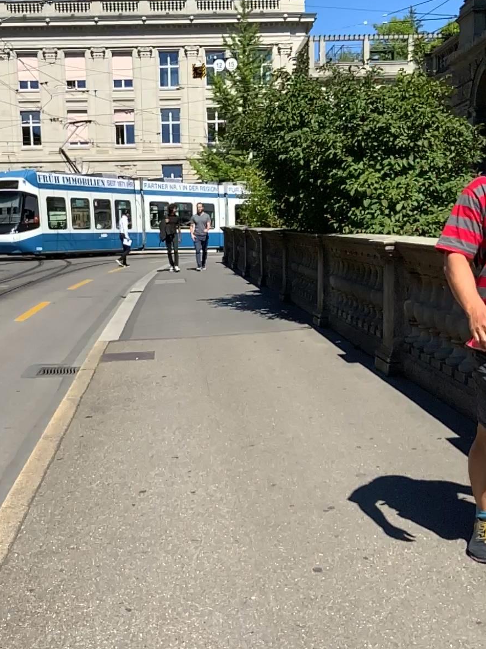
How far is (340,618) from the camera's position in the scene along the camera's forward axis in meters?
2.87

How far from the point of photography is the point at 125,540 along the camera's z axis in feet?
11.8

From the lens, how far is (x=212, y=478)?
175 inches

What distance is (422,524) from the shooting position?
12.3 ft

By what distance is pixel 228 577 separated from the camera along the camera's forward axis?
127 inches

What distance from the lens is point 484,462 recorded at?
3758 millimetres

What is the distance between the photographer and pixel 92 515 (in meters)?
3.89

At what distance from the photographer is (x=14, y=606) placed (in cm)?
302

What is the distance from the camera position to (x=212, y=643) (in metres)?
2.72

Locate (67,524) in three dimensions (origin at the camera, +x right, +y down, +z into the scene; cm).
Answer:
(-77, 88, 380)
